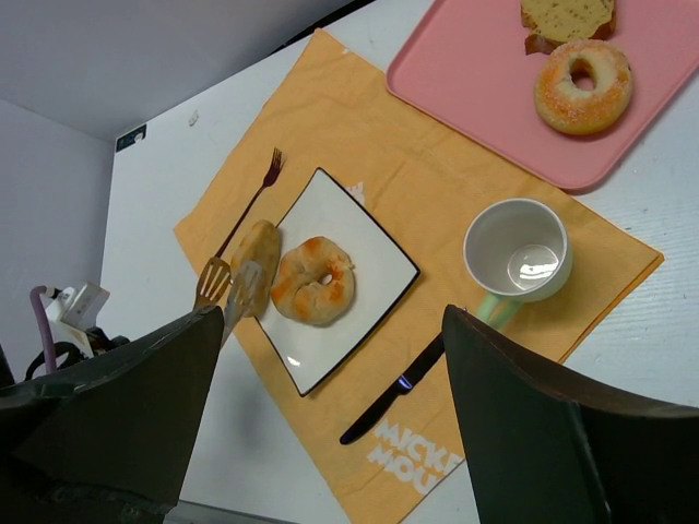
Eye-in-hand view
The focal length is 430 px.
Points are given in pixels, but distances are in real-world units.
- How far would I have to move to get from the spot at pixel x=301, y=91 to the spot at pixel x=406, y=174 in a straight line?
- 24.9 centimeters.
- which of the spot at pixel x=486, y=286 and the spot at pixel x=301, y=91 does the camera see from farther away
- The spot at pixel x=301, y=91.
- I'm wondering how far the spot at pixel x=448, y=467 is from the spot at pixel x=482, y=263.
- 21.4 centimeters.
- Checking: how far is the spot at pixel x=406, y=174 from my camera right now?
- 52.4 centimeters.
- Compared with the spot at pixel x=482, y=263, is the spot at pixel x=95, y=459 farther from the camera?
- No.
- Which one is deeper in the image, the spot at pixel x=514, y=480 or the spot at pixel x=448, y=467?
- The spot at pixel x=448, y=467.
